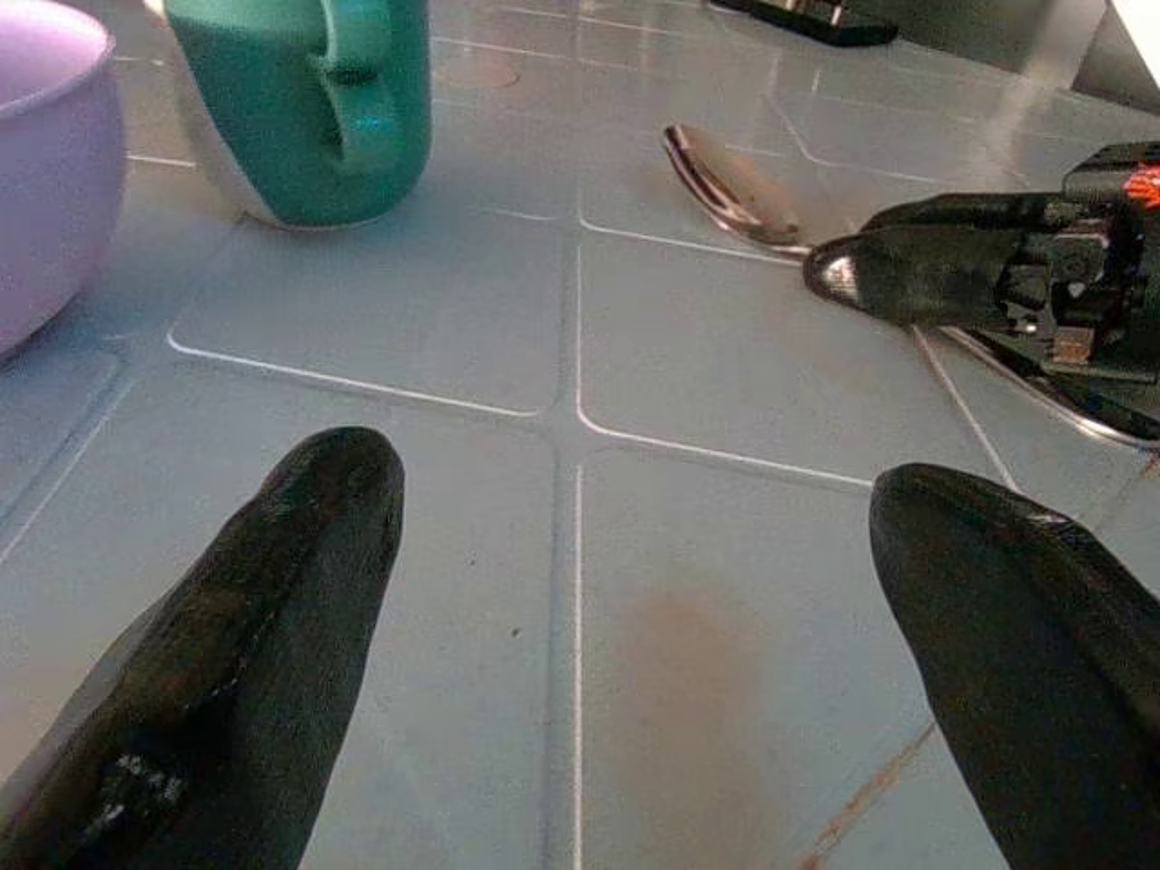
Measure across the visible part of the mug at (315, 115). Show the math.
True size: about 7.1 cm
Opposite edges: (183, 115), (430, 115)
Size in pixels = 430 - 183 = 247 px
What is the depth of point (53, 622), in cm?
12.7
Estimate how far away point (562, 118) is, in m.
0.342
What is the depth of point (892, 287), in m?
0.222
